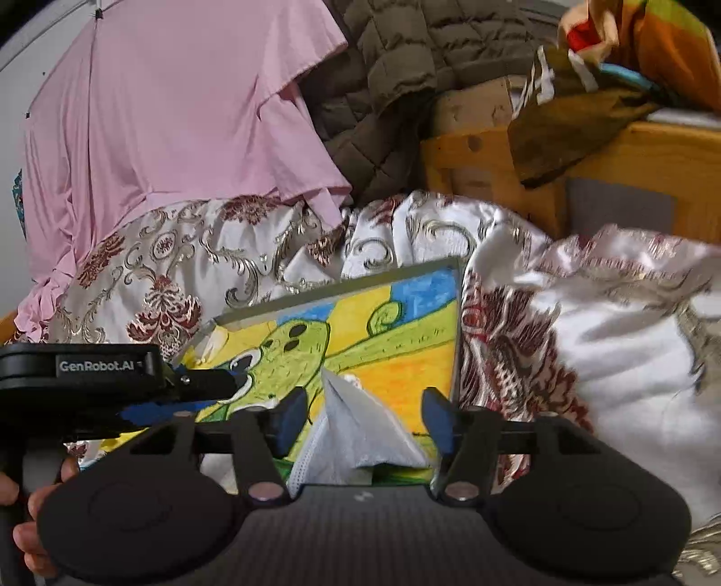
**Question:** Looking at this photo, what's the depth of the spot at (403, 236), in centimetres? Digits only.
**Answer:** 40.4

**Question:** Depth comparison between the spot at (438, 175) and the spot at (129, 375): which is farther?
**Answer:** spot at (438, 175)

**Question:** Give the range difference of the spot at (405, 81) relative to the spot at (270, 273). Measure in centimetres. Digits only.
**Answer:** -11.2

